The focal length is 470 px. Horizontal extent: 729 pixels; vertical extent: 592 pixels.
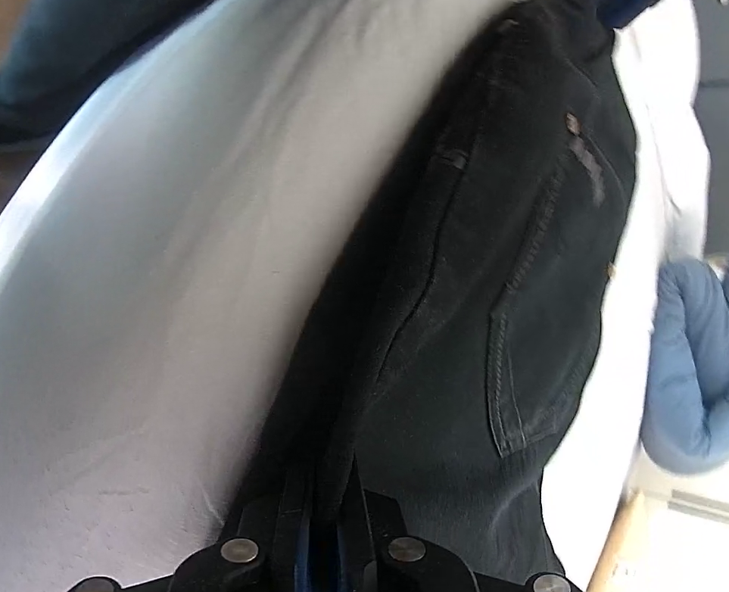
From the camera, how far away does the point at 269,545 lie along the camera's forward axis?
7.7cm

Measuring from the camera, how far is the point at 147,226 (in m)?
0.092

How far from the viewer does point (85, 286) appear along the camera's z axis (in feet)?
0.276

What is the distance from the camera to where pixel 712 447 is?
0.829 m

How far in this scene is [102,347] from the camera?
0.284 feet

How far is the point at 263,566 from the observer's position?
7.1 cm

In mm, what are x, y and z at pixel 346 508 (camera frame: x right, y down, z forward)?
(-3, 44, 90)

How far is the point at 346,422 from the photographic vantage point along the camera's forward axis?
104 millimetres

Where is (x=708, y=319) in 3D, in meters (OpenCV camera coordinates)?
(0.807, 0.028, 0.889)

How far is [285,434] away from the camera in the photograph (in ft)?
0.384

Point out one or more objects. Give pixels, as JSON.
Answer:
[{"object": "jeans", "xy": [521, 245]}]

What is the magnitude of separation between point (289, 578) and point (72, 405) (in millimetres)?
56

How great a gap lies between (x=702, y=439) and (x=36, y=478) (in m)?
1.179
